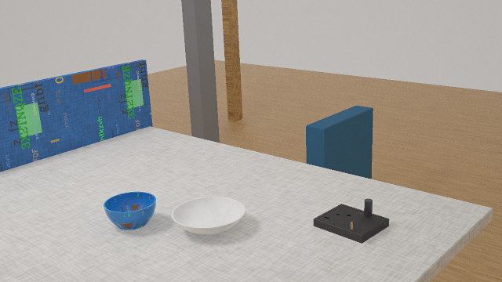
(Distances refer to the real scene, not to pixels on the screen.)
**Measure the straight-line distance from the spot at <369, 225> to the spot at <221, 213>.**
around 0.312 m

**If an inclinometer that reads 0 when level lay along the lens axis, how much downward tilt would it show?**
around 18°

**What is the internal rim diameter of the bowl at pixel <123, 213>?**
around 0.103 m

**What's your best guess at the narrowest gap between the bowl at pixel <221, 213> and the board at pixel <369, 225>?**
around 0.139 m

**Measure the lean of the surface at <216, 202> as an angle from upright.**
around 37°

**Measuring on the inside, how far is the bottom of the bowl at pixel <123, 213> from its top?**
around 0.048 m

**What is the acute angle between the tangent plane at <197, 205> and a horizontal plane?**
around 50°

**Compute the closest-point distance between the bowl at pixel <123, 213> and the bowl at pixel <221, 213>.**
around 0.040 m

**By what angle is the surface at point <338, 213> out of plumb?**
around 90°

